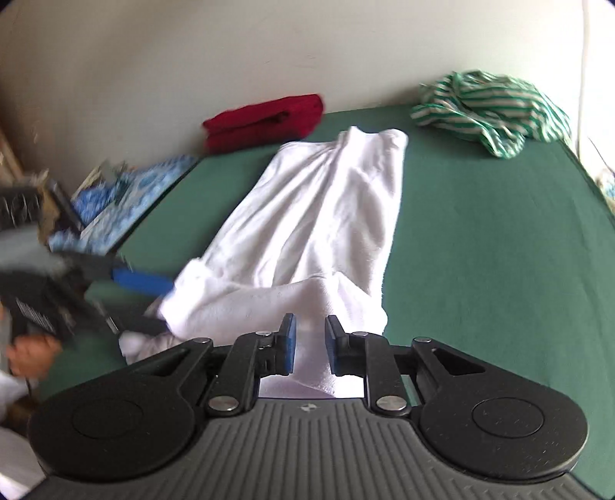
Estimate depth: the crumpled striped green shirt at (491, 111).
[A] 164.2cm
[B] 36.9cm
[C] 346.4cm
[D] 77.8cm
B
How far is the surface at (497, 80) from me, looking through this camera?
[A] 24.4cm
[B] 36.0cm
B
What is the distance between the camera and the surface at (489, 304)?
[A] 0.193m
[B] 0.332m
A
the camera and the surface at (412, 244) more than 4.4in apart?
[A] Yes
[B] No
A
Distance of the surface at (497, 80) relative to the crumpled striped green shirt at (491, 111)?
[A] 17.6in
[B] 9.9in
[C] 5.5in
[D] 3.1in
D
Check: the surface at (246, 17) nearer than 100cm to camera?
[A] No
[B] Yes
B
